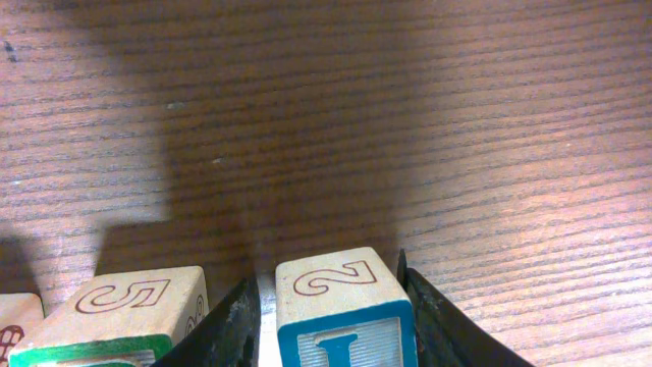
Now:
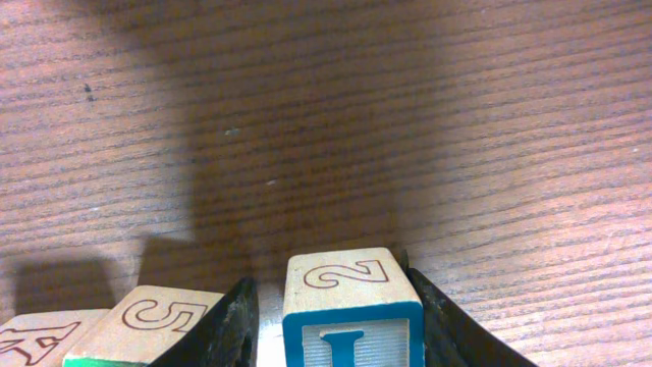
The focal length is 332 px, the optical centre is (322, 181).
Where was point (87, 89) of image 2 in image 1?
[8, 48]
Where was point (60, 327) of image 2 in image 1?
out of view
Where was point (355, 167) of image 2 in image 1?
[304, 149]
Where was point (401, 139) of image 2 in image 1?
[352, 122]
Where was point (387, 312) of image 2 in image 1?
moved
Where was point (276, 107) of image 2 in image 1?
[224, 82]
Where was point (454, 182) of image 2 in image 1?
[403, 169]
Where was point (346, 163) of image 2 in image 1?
[296, 144]
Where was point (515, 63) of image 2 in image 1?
[464, 54]
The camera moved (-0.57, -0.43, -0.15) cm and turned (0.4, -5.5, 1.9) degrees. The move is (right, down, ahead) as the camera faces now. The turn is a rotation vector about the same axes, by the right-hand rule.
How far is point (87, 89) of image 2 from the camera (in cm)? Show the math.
Match in image 1: (8, 48)
Lens distortion: small
Without the rotation = (8, 48) rotated by (-0.4, 5.5, -1.9) degrees = (60, 70)
Parallax in x = 60 - 87 = -27 px
Pixels from centre = 60 - 322 = -262 px
Depth = (focal length · move right - pixels from centre · move ahead) / parallax = (332 · (-0.57) - (-262) · (-0.15)) / (-27) = (-189.24 - 39.3) / (-27) = -228.54 / (-27) = 8.5 cm
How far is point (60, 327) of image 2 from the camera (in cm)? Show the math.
Match in image 1: out of view, so can't triangulate
Depth by eye ≈ 8.8 cm
